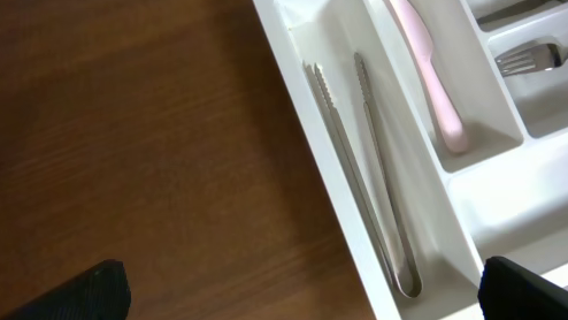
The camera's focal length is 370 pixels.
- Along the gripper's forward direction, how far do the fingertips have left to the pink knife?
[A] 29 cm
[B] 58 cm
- A
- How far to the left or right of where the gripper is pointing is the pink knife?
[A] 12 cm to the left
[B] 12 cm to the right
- B
